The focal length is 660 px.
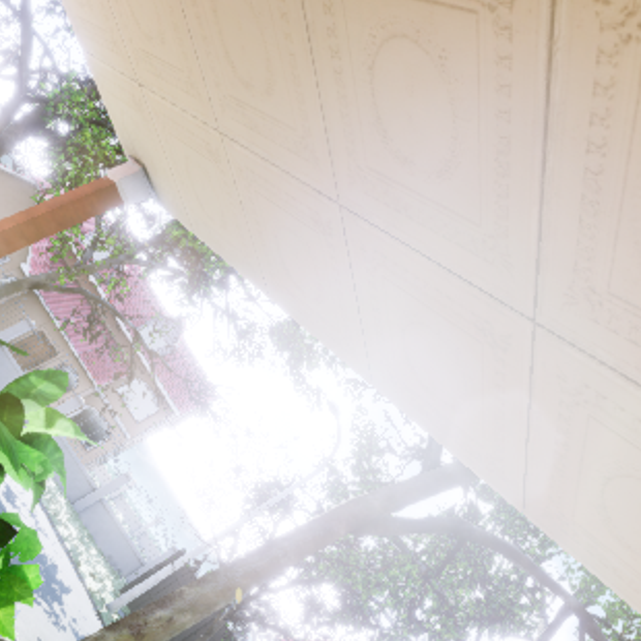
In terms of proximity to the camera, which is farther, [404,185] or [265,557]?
[265,557]

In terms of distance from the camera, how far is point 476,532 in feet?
31.7

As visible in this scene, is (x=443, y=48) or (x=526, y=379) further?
(x=526, y=379)

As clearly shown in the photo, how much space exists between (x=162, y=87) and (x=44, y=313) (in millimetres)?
35213

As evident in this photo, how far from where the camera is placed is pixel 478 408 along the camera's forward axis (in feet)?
7.92

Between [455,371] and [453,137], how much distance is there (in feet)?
2.99

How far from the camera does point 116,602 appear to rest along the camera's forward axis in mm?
18686

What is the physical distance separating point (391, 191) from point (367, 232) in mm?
306

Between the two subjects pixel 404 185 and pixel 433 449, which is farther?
pixel 433 449

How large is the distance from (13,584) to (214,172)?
92.1 inches

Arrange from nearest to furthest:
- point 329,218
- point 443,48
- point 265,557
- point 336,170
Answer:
point 443,48
point 336,170
point 329,218
point 265,557

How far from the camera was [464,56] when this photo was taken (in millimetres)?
1678

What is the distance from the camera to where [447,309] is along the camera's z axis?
2.28 m

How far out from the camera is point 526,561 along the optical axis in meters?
9.63

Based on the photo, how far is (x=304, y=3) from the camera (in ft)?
7.15

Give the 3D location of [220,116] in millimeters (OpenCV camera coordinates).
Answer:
(-441, -910, 3230)

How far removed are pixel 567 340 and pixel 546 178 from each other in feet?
1.51

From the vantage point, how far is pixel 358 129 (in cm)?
224

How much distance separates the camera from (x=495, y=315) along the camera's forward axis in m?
2.05

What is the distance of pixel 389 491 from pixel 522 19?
8.62 metres

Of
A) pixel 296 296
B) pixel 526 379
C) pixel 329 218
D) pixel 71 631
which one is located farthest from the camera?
pixel 71 631

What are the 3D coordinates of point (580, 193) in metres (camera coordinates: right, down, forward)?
(0.61, -0.29, 1.54)

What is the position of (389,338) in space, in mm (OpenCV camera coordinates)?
(303, 86, 2790)
